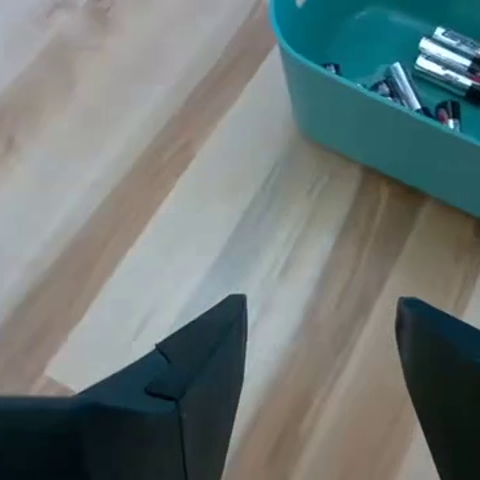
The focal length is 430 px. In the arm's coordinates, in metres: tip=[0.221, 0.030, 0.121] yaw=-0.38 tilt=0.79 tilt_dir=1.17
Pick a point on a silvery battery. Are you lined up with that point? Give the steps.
Silvery battery: pixel (451, 59)
Where the gripper would land, going straight down: (302, 382)
Error right in the image ≈ 0.094 m
Error up in the image ≈ 0.187 m
Image right, in the arm's axes = (cos(yaw), sin(yaw)) = (cos(-0.38), sin(-0.38)) = (0.929, -0.371)
Image up, in the arm's axes = (-sin(yaw), cos(yaw)) = (0.371, 0.929)
Move = error right × image right + error up × image up = 0.094 × (0.929, -0.371) + 0.187 × (0.371, 0.929) = (0.157, 0.139) m
New position = tip + move = (0.221, 0.030) + (0.157, 0.139) = (0.378, 0.169) m
Length of the move = √(0.157² + 0.139²) = 0.210 m
Lined up (within 0.02 m)? 0.210 ≥ 0.02, so no
